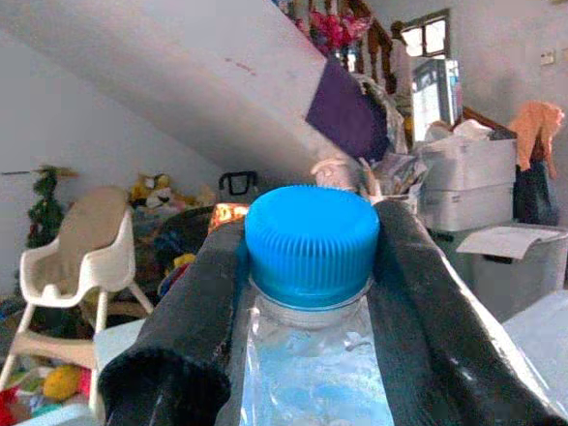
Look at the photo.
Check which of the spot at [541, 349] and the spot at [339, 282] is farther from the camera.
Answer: the spot at [541, 349]
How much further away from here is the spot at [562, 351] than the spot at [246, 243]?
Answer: 340 mm
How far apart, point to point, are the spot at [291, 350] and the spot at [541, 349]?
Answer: 452 mm
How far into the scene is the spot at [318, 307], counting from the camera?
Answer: 81 mm
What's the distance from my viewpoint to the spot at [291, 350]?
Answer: 92 mm
